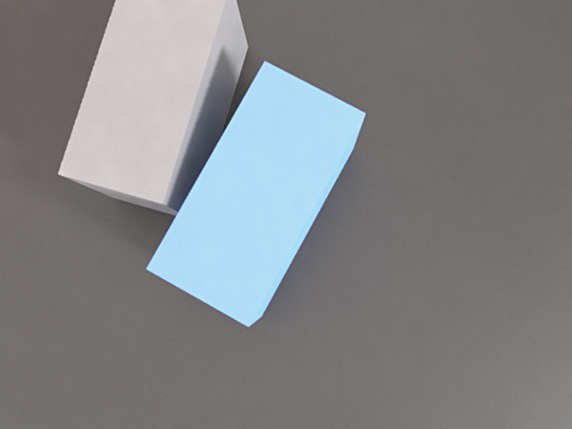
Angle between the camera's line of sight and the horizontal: 83°
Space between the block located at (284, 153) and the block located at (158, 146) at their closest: 0.7 centimeters
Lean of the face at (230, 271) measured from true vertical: 90°
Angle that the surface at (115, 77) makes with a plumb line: 90°
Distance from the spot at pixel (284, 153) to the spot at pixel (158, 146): 5.4 centimeters
